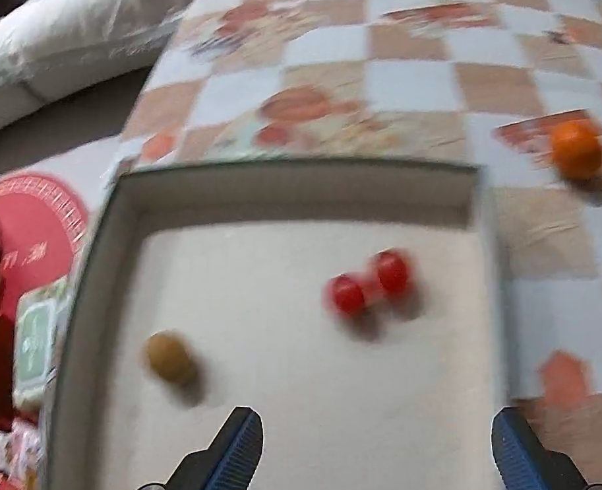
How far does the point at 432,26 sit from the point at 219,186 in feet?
0.78

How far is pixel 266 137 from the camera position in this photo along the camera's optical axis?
265 mm

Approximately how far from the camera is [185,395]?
18.6 cm

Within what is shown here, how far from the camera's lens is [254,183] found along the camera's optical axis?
0.735 ft

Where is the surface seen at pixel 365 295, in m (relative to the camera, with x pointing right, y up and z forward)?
(0.029, -0.023, 0.180)

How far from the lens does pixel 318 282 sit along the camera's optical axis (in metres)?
0.20

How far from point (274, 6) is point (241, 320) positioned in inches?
12.82

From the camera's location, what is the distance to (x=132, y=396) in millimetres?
191

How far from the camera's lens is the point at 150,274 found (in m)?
0.23

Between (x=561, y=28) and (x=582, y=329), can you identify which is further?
(x=561, y=28)

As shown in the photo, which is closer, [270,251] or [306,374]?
[306,374]

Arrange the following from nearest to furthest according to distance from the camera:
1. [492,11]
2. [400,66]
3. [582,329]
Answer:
[582,329] → [400,66] → [492,11]

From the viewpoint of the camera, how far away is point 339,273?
20.5cm

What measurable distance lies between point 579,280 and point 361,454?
14.8 centimetres

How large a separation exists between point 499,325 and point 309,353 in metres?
0.09

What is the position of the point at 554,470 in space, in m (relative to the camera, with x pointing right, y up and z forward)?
(0.055, -0.049, 0.067)

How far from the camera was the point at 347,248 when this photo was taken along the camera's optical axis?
0.21 metres

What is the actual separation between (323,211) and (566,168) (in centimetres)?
14.8

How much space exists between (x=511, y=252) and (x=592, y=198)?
7.6 centimetres

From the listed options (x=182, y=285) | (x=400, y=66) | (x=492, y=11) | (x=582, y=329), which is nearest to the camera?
(x=582, y=329)

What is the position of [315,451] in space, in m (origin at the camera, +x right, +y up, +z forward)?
(0.004, -0.090, 0.162)

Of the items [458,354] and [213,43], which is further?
[213,43]

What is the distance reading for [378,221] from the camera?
217mm
